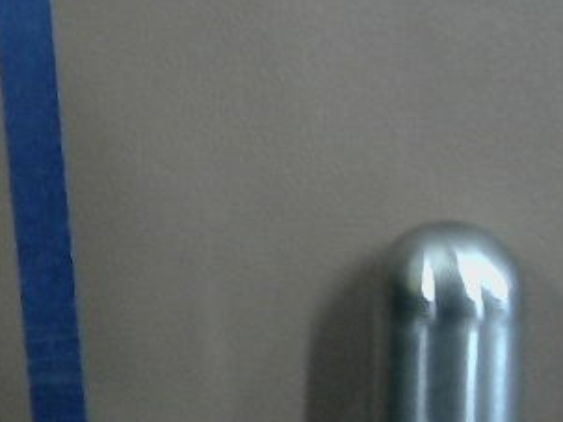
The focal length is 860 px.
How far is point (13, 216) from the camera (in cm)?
15.0
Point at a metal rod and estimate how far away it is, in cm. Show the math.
Location: (454, 296)
Edge pixels: (386, 377), (517, 381)
Span in the image = sqrt((517 - 386)^2 + (381 - 377)^2) = 131 px
True span ≈ 2.1 cm
Depth = focal length * true span / span in the image = 860 * 2.1 / 131 = 13.8 cm
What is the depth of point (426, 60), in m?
0.147
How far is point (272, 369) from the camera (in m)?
0.151
